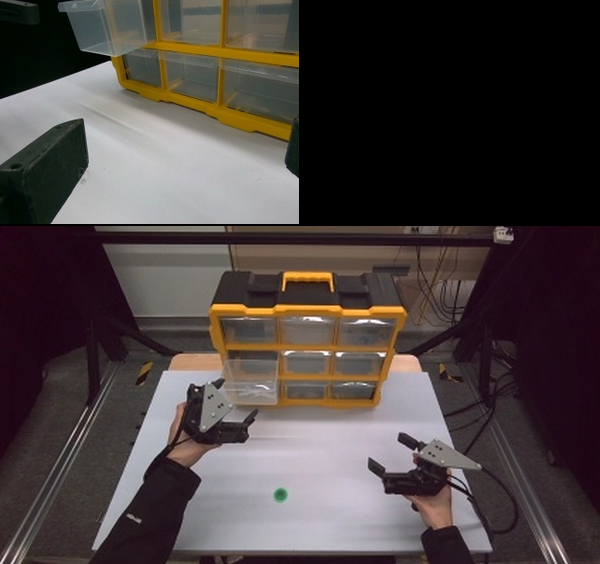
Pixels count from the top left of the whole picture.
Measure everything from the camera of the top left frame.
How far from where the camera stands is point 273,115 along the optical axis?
0.27m

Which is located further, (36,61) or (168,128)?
(36,61)

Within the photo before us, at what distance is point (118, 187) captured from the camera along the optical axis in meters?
0.25

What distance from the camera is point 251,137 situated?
283 mm

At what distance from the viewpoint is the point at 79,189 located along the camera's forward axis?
0.25 meters

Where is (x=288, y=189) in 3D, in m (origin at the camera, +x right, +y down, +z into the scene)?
(0.149, 0.084, 0.204)

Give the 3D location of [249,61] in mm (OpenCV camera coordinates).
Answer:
(131, -66, 252)

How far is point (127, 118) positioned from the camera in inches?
15.05

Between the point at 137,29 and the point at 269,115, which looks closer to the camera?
the point at 269,115

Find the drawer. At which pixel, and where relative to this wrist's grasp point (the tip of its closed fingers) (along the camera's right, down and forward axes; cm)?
(103, 24), offset (-8.5, -13.3, 18.9)

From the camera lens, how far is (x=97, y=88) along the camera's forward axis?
527 millimetres

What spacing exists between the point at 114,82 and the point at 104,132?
0.757 feet

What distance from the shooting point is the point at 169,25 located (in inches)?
13.08

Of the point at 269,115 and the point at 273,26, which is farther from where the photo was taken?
the point at 269,115

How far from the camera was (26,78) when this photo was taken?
1.10 metres

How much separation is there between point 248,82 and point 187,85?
112mm

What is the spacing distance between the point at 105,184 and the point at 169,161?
84mm

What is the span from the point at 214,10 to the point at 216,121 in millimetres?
168
